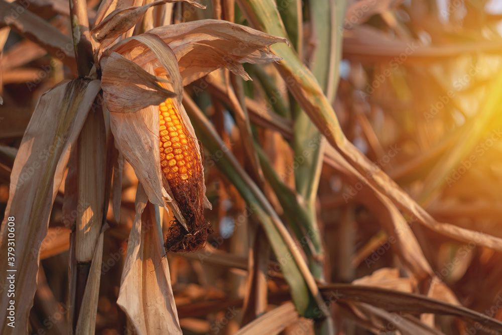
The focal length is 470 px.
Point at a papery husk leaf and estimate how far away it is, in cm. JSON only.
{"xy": [214, 46], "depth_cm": 43.1}
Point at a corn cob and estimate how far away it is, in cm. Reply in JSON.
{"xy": [182, 180], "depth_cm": 41.0}
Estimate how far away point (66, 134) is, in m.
0.423
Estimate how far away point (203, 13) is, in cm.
62.7
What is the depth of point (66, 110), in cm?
42.8
